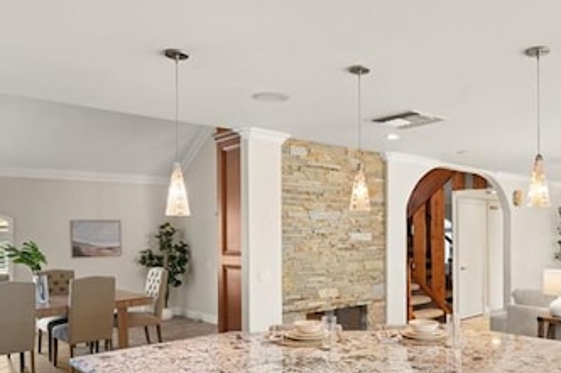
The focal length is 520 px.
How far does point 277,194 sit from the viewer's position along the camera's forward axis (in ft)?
16.9

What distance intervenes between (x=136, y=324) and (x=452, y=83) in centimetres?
476

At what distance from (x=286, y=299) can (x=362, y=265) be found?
1142 mm

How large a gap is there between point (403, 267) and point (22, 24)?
4782mm

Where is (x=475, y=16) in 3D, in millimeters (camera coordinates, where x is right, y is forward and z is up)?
(876, 2329, 758)

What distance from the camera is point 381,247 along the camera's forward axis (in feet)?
20.0

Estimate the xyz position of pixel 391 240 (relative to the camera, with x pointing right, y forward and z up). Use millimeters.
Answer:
(1343, 6174, -653)

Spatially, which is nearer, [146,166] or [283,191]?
[283,191]

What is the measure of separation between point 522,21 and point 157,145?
6.80 metres

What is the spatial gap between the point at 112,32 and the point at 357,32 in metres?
1.18

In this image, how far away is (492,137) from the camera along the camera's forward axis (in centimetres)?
504

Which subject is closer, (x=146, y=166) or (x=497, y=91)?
(x=497, y=91)

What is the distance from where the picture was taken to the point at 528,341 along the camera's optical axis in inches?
98.6

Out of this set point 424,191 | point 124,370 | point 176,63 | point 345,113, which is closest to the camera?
point 124,370

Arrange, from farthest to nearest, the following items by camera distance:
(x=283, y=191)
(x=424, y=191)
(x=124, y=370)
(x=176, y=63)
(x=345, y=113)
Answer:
1. (x=424, y=191)
2. (x=283, y=191)
3. (x=345, y=113)
4. (x=176, y=63)
5. (x=124, y=370)

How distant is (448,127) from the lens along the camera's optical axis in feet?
15.2

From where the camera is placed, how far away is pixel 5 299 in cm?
516

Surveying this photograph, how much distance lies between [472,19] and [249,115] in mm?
2371

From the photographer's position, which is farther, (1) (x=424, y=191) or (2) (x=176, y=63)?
(1) (x=424, y=191)

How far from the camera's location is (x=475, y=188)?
29.4 ft

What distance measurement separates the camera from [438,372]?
2.00 metres

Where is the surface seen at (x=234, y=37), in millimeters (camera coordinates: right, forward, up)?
(-216, 2766, 733)

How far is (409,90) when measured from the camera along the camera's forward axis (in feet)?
11.6
